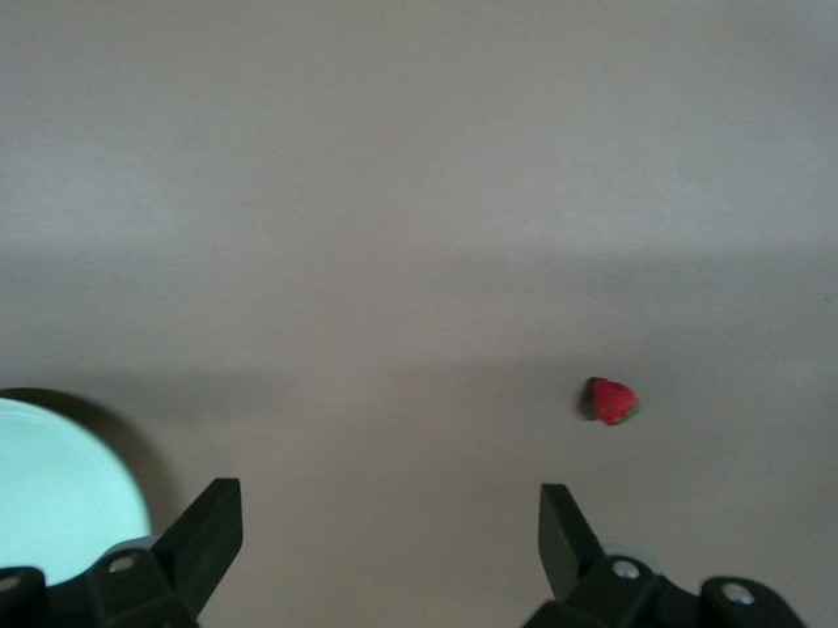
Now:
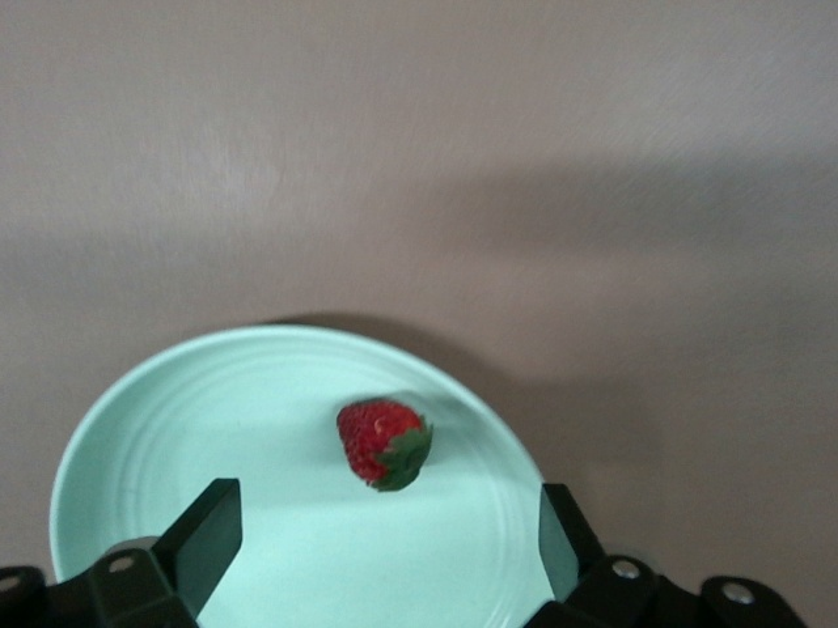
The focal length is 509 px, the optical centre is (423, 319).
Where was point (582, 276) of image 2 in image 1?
[178, 379]
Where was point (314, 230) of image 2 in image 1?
[24, 343]
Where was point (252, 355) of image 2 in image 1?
out of view
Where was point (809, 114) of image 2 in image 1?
[290, 310]
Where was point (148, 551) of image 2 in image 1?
on the gripper
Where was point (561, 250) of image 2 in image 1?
[166, 364]
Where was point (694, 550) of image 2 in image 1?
[250, 536]
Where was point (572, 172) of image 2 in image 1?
[172, 325]
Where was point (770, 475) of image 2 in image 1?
[288, 493]
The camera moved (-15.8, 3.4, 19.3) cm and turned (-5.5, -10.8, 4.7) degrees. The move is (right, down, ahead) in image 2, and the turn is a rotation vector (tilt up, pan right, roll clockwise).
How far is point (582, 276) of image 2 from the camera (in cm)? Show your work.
Match in image 1: (178, 379)
Lens distortion: small
Corrected for the turn = (178, 379) rotated by (5.5, 10.8, -4.7) degrees = (292, 342)
Parallax in x = 292 - 582 = -290 px
Pixels from centre = 292 - 423 = -131 px
Depth = (focal length · move right - pixels from centre · move ahead) / parallax = (509 · (-15.8) - (-131) · 19.3) / (-290) = (-8042.2 - (-2528.3)) / (-290) = -5513.9 / (-290) = 19.0 cm
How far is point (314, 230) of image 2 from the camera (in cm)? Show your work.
Match in image 1: (24, 343)
Lens distortion: small
Corrected for the turn = (24, 343) rotated by (5.5, 10.8, -4.7) degrees = (162, 319)
Parallax in x = 162 - 314 = -152 px
Pixels from centre = 162 - 423 = -261 px
Depth = (focal length · move right - pixels from centre · move ahead) / parallax = (509 · (-15.8) - (-261) · 19.3) / (-152) = (-8042.2 - (-5037.3)) / (-152) = -3004.9 / (-152) = 19.8 cm
